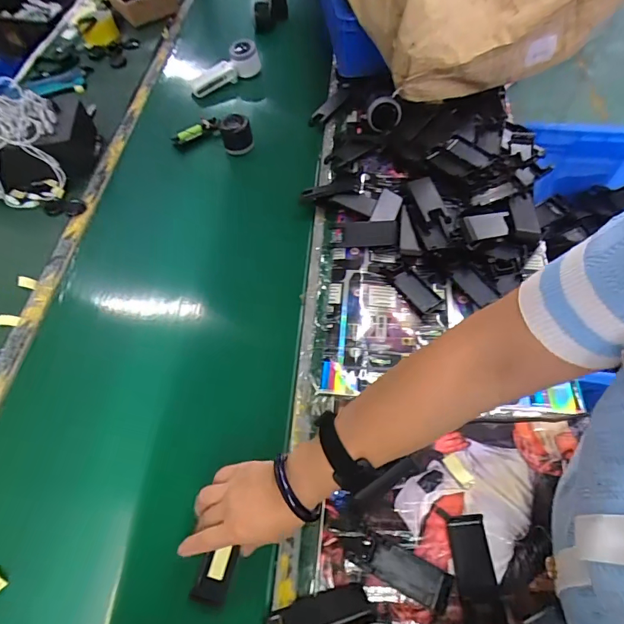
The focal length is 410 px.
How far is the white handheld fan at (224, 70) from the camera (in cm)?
93.0
